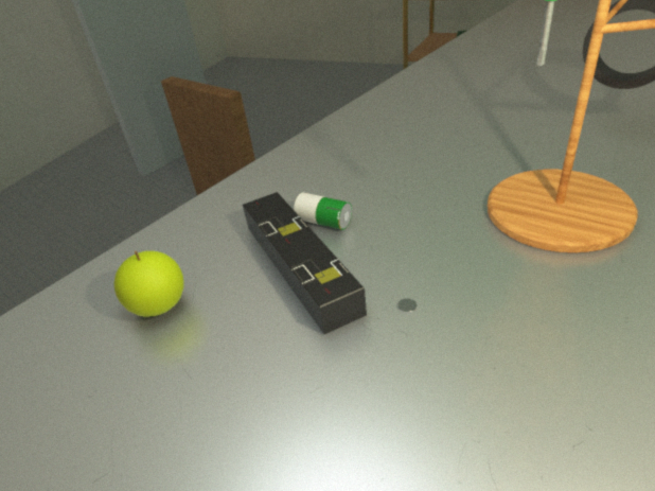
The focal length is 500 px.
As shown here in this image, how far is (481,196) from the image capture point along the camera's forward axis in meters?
0.609

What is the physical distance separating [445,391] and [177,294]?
0.877 feet

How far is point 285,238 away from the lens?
0.522m

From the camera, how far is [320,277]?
467 millimetres

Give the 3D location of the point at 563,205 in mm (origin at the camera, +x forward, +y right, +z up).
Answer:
(554, 257, 44)

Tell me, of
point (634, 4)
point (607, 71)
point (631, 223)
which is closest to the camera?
point (631, 223)

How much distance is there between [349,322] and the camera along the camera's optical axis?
46.5 cm

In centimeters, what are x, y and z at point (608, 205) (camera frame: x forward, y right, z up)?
(54.6, 30.1, 4.3)

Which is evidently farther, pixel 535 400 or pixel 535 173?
pixel 535 173

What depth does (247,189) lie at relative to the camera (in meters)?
0.683

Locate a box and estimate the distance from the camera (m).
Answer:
[305, 263], 0.485 m

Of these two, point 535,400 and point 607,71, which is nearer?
point 535,400

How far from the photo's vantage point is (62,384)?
1.452 feet

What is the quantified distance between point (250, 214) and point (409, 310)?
213mm

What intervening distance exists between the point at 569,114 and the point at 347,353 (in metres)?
0.547

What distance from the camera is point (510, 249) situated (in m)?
0.526

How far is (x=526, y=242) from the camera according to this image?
0.525 metres

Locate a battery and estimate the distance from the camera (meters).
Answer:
(323, 210), 0.572 meters

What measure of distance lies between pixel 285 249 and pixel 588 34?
43.4 centimetres
